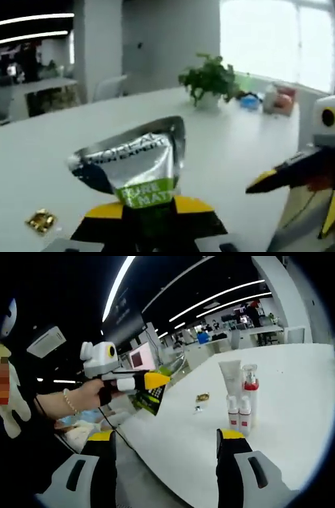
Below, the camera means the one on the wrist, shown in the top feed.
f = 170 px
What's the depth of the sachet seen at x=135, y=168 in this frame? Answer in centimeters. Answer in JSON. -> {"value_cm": 9.6}
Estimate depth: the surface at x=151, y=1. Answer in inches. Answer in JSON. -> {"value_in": 109.7}
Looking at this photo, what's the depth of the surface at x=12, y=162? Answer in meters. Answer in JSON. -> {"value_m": 0.406}
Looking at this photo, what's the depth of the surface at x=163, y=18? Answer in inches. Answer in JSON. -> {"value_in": 108.2}
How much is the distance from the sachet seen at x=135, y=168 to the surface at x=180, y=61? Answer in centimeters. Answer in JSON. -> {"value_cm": 295.7}
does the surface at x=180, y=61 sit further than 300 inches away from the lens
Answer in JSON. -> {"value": false}
